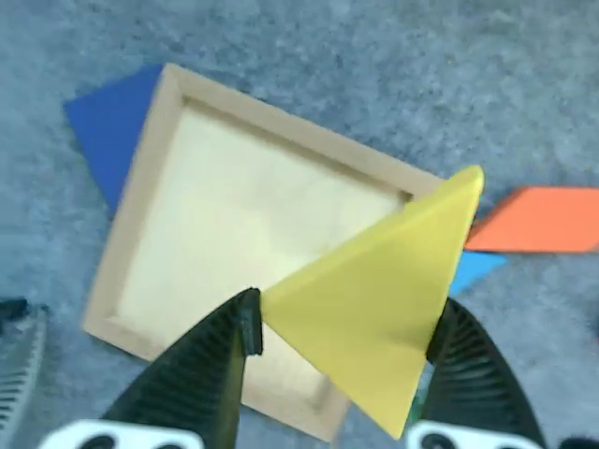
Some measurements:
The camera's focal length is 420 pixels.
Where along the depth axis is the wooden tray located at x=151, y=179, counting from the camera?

177 millimetres

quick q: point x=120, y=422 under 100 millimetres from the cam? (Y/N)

Y

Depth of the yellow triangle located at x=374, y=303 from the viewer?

106 millimetres

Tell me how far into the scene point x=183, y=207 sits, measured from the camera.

185 millimetres

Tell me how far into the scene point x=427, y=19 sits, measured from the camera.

168 millimetres

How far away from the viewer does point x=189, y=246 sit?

186 millimetres

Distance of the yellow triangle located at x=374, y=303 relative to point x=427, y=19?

123 millimetres

